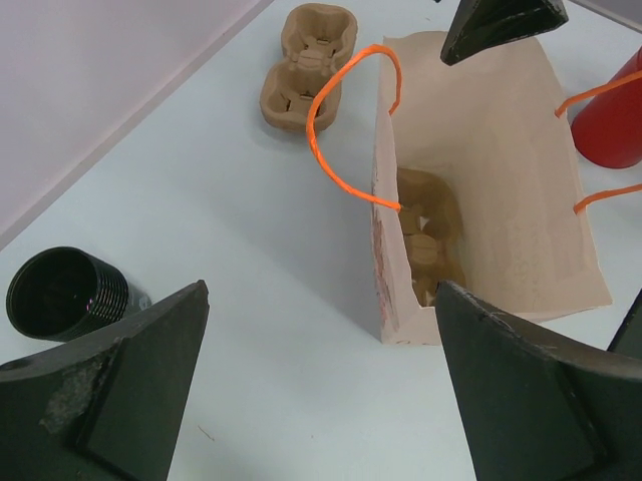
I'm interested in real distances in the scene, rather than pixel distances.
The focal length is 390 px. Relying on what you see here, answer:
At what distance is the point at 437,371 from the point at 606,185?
13.83 inches

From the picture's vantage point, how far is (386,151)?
0.285m

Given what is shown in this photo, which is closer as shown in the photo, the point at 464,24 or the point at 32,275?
the point at 464,24

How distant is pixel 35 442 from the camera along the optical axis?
0.062m

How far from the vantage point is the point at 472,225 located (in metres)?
0.460

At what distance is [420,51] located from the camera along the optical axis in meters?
0.308

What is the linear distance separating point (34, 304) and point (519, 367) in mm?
458

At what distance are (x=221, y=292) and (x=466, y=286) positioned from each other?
0.306 metres

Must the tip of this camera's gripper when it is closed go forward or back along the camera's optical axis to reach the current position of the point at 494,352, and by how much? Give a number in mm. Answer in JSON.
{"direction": "back", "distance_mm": 51}

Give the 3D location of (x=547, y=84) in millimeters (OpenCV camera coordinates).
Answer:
(161, -115, 280)

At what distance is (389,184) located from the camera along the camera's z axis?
0.919 ft

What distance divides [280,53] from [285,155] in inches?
7.56

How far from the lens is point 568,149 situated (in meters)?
0.265

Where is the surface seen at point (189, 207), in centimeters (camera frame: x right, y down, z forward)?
(-19.0, -5.0, 54.8)

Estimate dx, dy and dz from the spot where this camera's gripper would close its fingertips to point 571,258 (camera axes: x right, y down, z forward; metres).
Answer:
(0.165, -0.008, 0.108)

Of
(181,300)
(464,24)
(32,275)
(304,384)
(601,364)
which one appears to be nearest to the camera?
(601,364)

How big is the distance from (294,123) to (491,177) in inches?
10.24

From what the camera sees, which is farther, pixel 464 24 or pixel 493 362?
pixel 464 24

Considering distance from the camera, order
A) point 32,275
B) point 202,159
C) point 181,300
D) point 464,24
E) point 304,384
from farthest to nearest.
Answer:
1. point 202,159
2. point 304,384
3. point 32,275
4. point 464,24
5. point 181,300

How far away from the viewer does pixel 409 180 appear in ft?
1.637

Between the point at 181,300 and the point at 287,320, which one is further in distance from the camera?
the point at 287,320

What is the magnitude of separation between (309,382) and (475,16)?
1.301 ft

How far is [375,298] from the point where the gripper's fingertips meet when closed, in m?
0.357

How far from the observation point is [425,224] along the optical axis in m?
0.520

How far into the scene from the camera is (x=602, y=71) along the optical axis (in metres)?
0.598

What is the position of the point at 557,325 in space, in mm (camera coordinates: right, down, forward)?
(286, 100, 478)

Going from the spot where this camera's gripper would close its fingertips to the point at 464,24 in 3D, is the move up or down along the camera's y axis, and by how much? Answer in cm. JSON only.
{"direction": "up", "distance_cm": 15.9}
